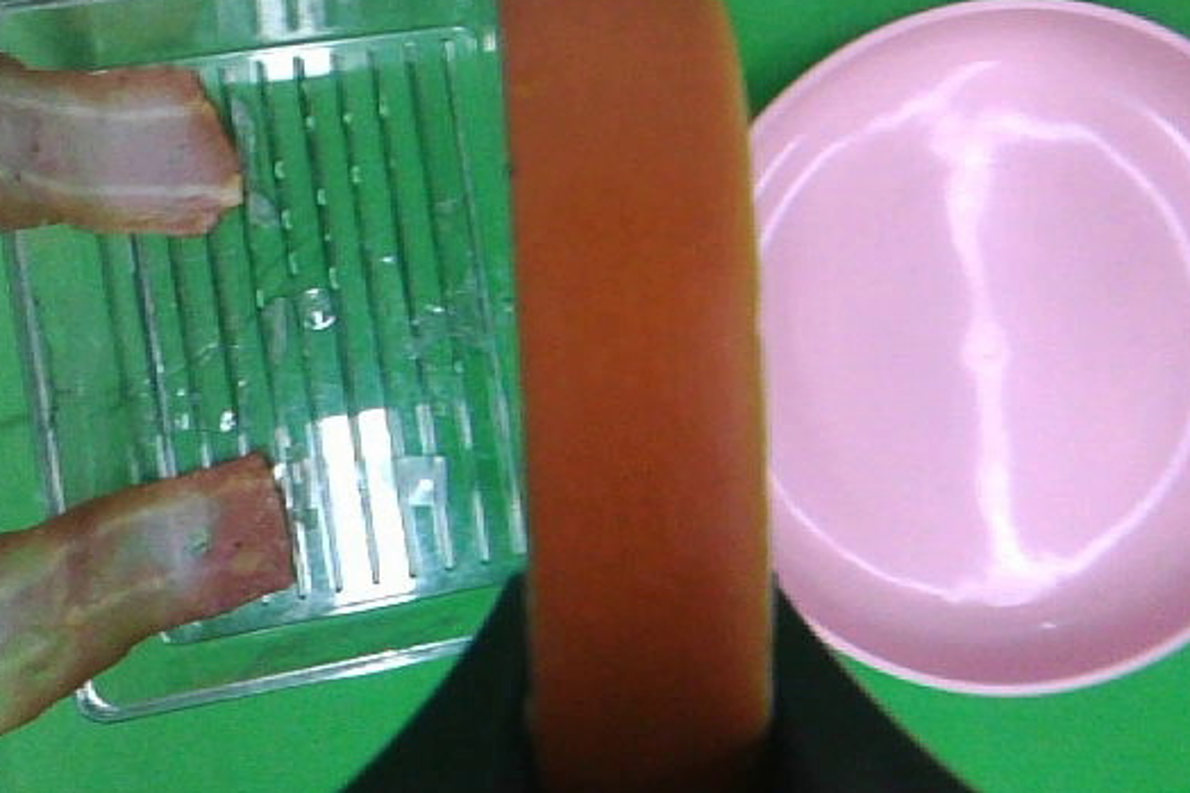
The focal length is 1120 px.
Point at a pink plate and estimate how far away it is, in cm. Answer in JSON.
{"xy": [1059, 316], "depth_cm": 36.2}
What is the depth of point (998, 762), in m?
0.368
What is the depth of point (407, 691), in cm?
34.7
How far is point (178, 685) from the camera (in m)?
0.339
